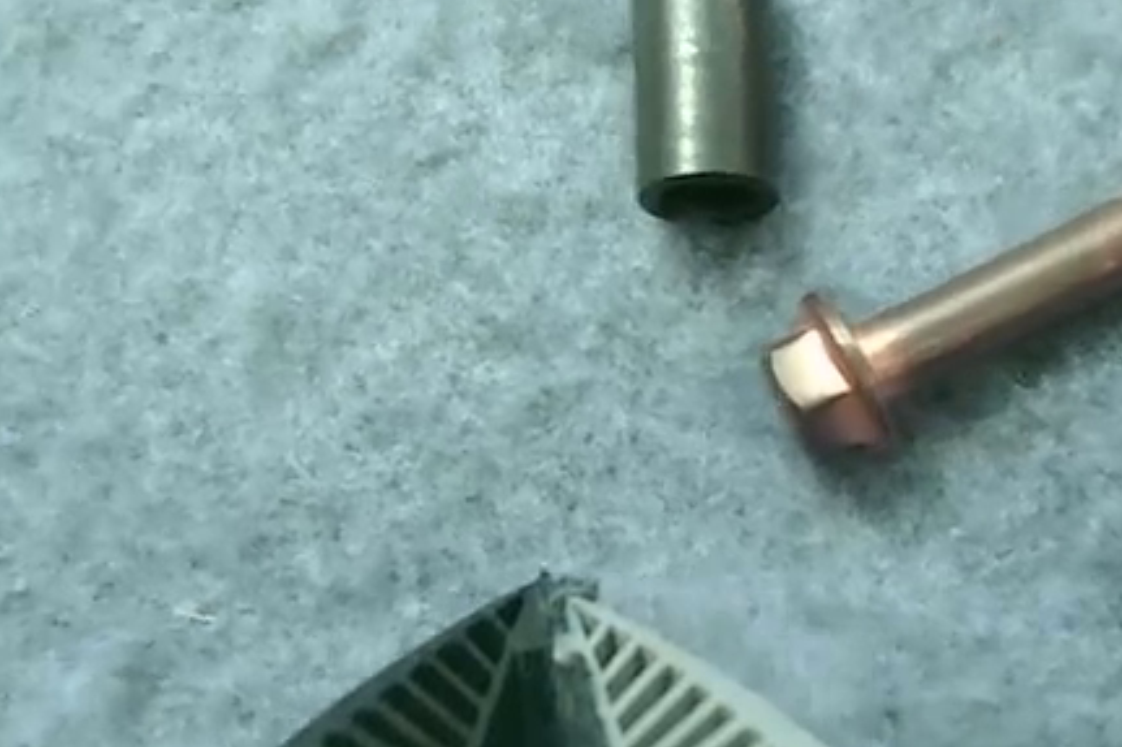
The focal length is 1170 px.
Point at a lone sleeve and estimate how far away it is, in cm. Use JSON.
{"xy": [701, 63], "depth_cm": 13.9}
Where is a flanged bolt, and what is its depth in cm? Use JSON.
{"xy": [1079, 271], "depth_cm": 13.2}
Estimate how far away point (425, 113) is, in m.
0.16
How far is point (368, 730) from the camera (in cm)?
10.4
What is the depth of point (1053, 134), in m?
0.14
